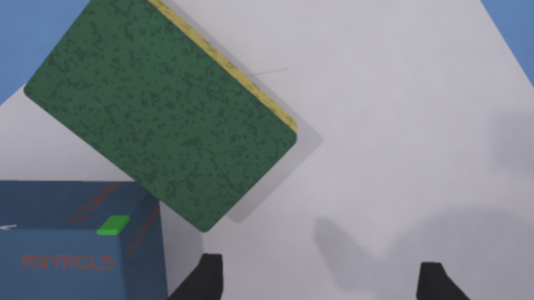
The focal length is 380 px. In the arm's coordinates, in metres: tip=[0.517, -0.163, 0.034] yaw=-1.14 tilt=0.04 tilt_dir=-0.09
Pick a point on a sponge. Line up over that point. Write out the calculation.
Sponge: at (161, 103)
Going straight down, the gripper lands at: (312, 178)
Offset right in the picture: about -0.065 m
Offset up in the picture: about 0.043 m
Picture right, in the arm's axes = (cos(yaw), sin(yaw)) = (cos(-1.14), sin(-1.14)) = (0.418, -0.909)
Picture up, in the arm's axes = (-sin(yaw), cos(yaw)) = (0.909, 0.418)
Move = offset right * picture right + offset up * picture up = -0.065 * (0.418, -0.909) + 0.043 * (0.909, 0.418) = (0.012, 0.077) m
New position = tip + move = (0.517, -0.163) + (0.012, 0.077) = (0.529, -0.086) m
Distance to move = sqrt(0.012^2 + 0.077^2) = 0.078 m
Lined up before moving (within 0.02 m)? 0.078 >= 0.02, so no
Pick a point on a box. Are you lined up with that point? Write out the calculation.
Box: at (64, 266)
Going straight down, the gripper lands at: (312, 178)
Offset right in the picture: about -0.101 m
Offset up in the picture: about -0.021 m
Picture right, in the arm's axes = (cos(yaw), sin(yaw)) = (cos(-1.14), sin(-1.14)) = (0.418, -0.909)
Picture up, in the arm's axes = (-sin(yaw), cos(yaw)) = (0.909, 0.418)
Move = offset right * picture right + offset up * picture up = -0.101 * (0.418, -0.909) + (-0.021) * (0.909, 0.418) = (-0.061, 0.083) m
New position = tip + move = (0.517, -0.163) + (-0.061, 0.083) = (0.456, -0.080) m
Distance to move = sqrt((-0.061)^2 + 0.083^2) = 0.103 m
Lined up (within 0.02 m)? 0.103 >= 0.02, so no
